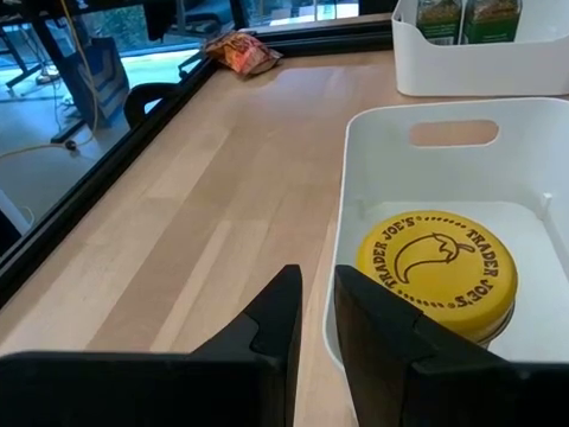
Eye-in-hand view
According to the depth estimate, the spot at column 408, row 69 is 42.2 centimeters from the camera.
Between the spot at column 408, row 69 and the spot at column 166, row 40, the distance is 317.3 centimeters.
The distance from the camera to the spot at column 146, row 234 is 33.4 centimeters.
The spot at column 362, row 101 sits 45.5 centimeters from the camera.
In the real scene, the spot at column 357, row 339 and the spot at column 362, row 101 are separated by 41.2 centimeters, point to point.
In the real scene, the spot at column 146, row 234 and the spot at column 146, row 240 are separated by 0.8 centimeters, point to point.
